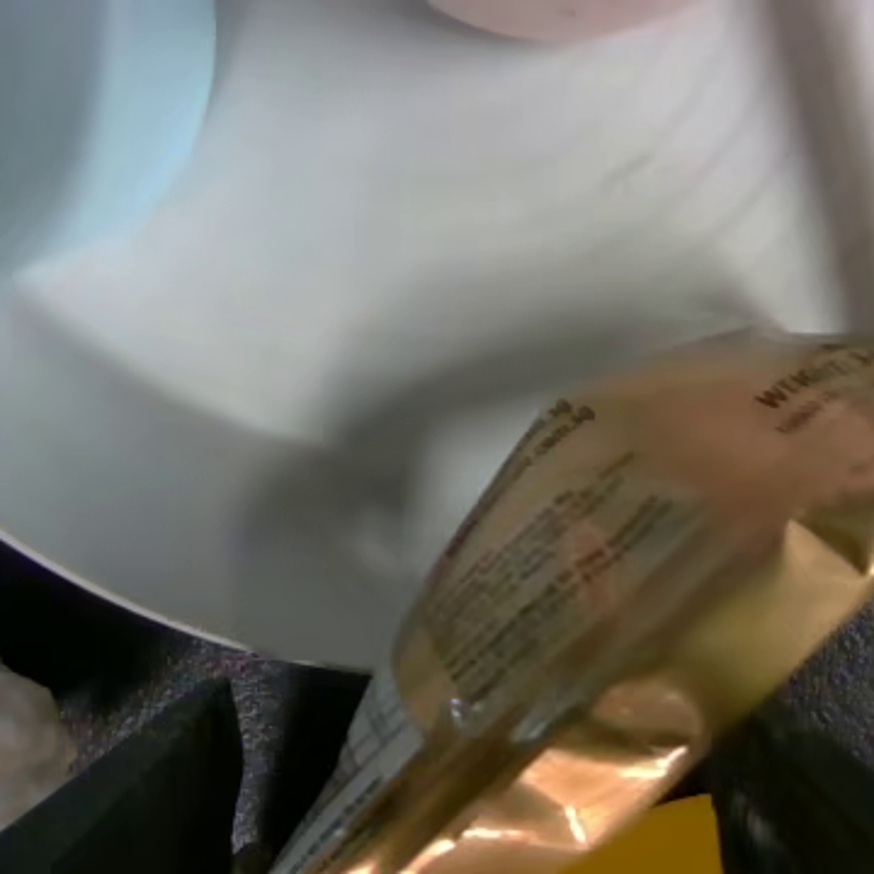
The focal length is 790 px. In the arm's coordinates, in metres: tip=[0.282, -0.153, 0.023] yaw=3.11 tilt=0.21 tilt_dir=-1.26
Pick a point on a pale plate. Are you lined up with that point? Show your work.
Pale plate: at (217, 413)
Going straight down, the gripper lands at: (488, 601)
Gap right in the image ≈ -0.040 m
Gap up in the image ≈ 0.031 m
Image right, in the arm's axes = (cos(yaw), sin(yaw)) = (cos(3.11), sin(3.11)) = (-1.000, 0.032)
Image up, in the arm's axes = (-sin(yaw), cos(yaw)) = (-0.032, -1.000)
Move = gap right × image right + gap up × image up = -0.040 × (-1.000, 0.032) + 0.031 × (-0.032, -1.000) = (0.039, -0.032) m
Target = tip + move = (0.282, -0.153) + (0.039, -0.032) = (0.321, -0.185) m
Length of the move = √(0.039² + (-0.032)²) = 0.050 m
Lined up (within 0.02 m)? 0.050 ≥ 0.02, so no
